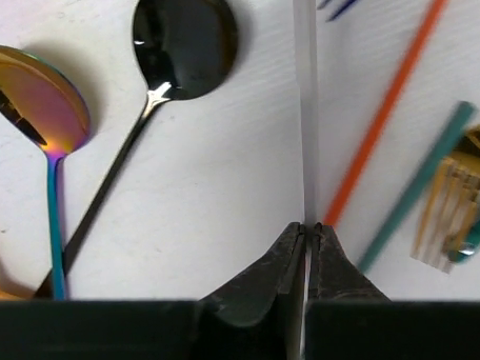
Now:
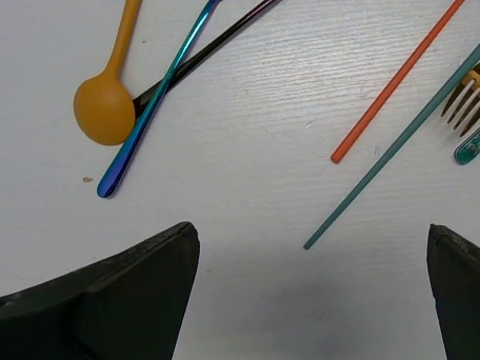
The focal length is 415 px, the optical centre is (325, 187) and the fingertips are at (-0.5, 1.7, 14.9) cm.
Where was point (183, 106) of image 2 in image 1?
[96, 283]
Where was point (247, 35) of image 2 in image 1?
[124, 189]
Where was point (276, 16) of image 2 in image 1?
[148, 155]
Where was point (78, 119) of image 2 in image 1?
out of view
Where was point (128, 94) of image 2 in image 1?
[27, 288]
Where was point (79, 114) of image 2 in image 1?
out of view
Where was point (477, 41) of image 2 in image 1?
[451, 110]
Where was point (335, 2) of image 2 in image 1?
[221, 113]
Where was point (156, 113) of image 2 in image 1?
[70, 295]
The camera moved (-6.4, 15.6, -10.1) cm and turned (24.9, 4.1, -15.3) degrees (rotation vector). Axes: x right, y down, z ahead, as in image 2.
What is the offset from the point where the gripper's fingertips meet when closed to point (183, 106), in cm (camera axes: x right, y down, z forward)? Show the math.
Match in image 1: (96, 283)
Lens distortion: small
Without the rotation = (96, 283) rotated by (-24.9, -4.1, 15.3) degrees = (-44, 425)
Parallax in y = 425 - 106 = 319 px
Pixels from centre = 425 - 187 = 238 px
Depth = (focal length * move down - pixels from centre * move ahead) / parallax = (415 * 15.6 - 238 * (-10.1)) / 319 = (6474 - (-2403.8)) / 319 = 8877.8 / 319 = 27.8 cm
Right of the camera = (x - centre x) * depth / focal length = (183 - 325) * 27.8 / 415 = -9.5 cm
Down from the camera = (y - centre y) * depth / focal length = (106 - 187) * 27.8 / 415 = -5.4 cm
From the fingertips = (right, down, depth) - fingertips = (-9.5, -5.4, 27.8) - (-0.5, 1.7, 14.9) = (-9.0, -7.1, 12.9) cm
Is that point where the fingertips would close? no
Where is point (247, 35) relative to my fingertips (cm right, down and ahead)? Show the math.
Match in image 1: (124, 189)
Lens distortion: small
Without the rotation = (124, 189) rotated by (-24.9, -4.1, 15.3) degrees = (51, 316)
Parallax in y = 316 - 35 = 281 px
Pixels from centre = 316 - 187 = 129 px
Depth = (focal length * move down - pixels from centre * move ahead) / parallax = (415 * 15.6 - 129 * (-10.1)) / 281 = (6474 - (-1302.9)) / 281 = 7776.9 / 281 = 27.7 cm
Right of the camera = (x - centre x) * depth / focal length = (247 - 325) * 27.7 / 415 = -5.2 cm
Down from the camera = (y - centre y) * depth / focal length = (35 - 187) * 27.7 / 415 = -10.1 cm
From the fingertips = (right, down, depth) - fingertips = (-5.2, -10.1, 27.7) - (-0.5, 1.7, 14.9) = (-4.7, -11.8, 12.8) cm
Is that point where the fingertips would close? no
